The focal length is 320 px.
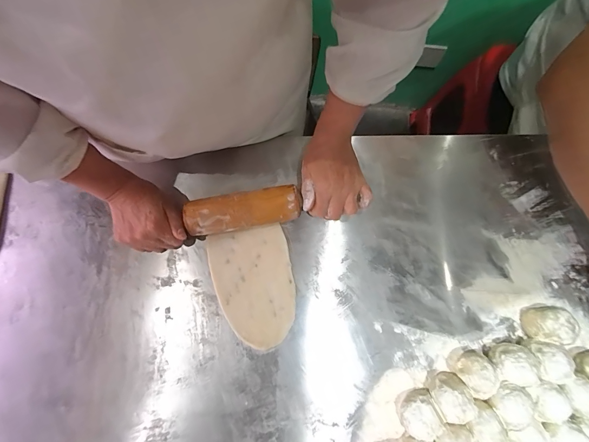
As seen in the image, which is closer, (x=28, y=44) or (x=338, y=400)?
(x=28, y=44)

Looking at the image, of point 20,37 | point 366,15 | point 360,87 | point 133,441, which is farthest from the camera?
point 133,441

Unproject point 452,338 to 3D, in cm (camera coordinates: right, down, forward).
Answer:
(23.3, 17.3, 46.4)

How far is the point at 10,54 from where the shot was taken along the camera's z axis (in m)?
0.175

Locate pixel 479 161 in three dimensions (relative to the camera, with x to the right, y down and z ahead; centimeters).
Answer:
(31.4, -10.1, 53.5)

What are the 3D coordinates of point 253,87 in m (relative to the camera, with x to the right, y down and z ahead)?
(-0.047, -0.154, 0.363)

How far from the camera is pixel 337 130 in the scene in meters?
0.445

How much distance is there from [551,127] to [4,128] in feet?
2.285

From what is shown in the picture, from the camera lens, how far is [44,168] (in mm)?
348

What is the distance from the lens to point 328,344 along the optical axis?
464mm

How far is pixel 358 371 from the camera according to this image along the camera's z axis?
453mm

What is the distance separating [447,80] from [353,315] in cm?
104.3

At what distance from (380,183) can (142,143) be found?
0.354 metres

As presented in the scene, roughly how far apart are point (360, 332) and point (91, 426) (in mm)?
401

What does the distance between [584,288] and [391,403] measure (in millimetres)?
346

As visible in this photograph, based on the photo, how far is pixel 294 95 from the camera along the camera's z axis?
467mm

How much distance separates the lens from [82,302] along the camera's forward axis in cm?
48.1

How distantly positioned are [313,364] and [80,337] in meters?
0.346

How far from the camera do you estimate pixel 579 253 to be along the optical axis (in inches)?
19.47

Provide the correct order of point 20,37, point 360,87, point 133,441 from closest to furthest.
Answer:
1. point 20,37
2. point 360,87
3. point 133,441

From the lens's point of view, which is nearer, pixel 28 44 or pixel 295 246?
pixel 28 44

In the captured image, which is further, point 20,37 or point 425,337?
point 425,337

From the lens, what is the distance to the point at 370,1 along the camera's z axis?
32.6 cm
